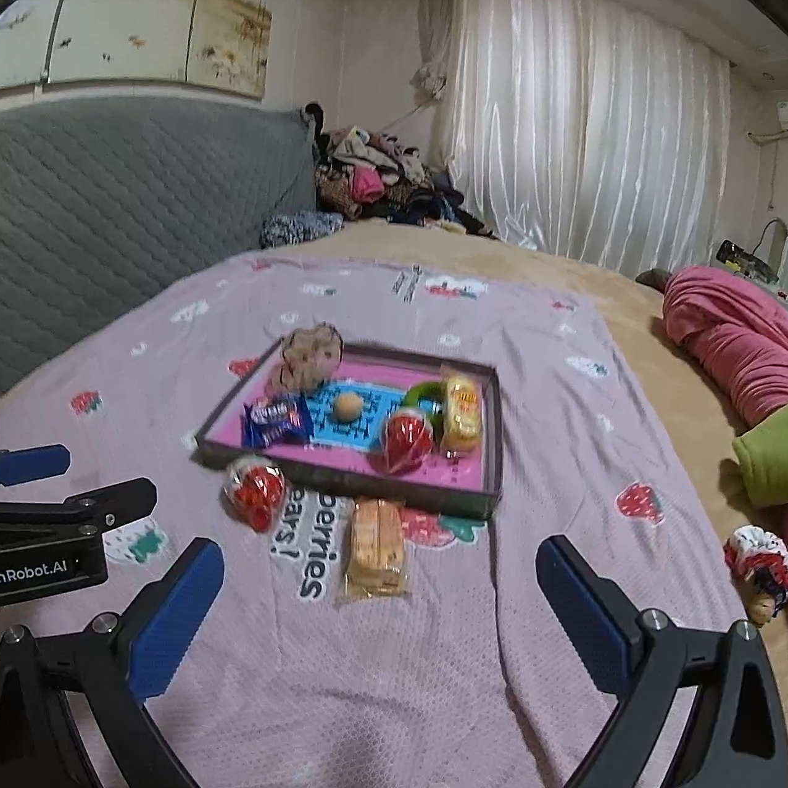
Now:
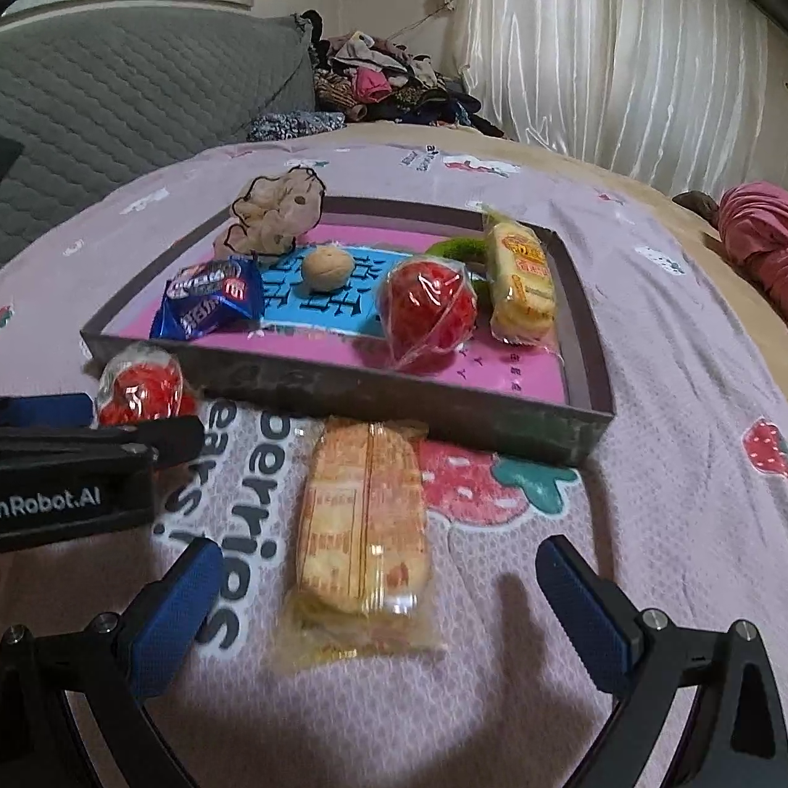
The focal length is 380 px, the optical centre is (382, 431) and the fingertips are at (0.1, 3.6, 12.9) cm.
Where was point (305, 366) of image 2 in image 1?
[340, 471]
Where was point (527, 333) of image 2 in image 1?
[462, 448]
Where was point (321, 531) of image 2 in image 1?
[361, 542]
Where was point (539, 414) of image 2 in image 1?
[461, 495]
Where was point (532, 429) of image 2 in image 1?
[458, 502]
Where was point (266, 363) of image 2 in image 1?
[319, 468]
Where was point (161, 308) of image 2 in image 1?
[248, 427]
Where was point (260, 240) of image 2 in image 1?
[303, 382]
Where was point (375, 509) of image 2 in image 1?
[383, 535]
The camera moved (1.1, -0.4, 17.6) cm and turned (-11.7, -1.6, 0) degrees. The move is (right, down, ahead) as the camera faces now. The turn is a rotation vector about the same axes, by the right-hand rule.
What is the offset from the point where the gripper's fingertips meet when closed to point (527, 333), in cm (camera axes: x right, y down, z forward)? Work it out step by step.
Match in image 1: (462, 448)
Lens distortion: too large to triangulate
Depth ≈ 19.6 cm
Right of the camera ≈ 8.1 cm
Down from the camera ≈ -5.4 cm
From the fingertips = (right, down, depth) − fingertips = (8.1, -5.4, 19.6) − (0.1, 3.6, 12.9) = (8.0, -9.0, 6.7) cm
Between the fingers? no
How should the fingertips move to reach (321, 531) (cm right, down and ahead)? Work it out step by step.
Match in image 1: (361, 542)
Lens distortion: too large to triangulate
Depth ≈ 11.0 cm
Right of the camera = (x − centre x) × depth / focal length = (321 − 382) × 11.0 / 380 = -1.8 cm
Down from the camera = (y − centre y) × depth / focal length = (531 − 431) × 11.0 / 380 = 2.9 cm
From the fingertips = (right, down, depth) − fingertips = (-1.8, 2.9, 11.0) − (0.1, 3.6, 12.9) = (-1.9, -0.7, -1.9) cm
Between the fingers? maybe
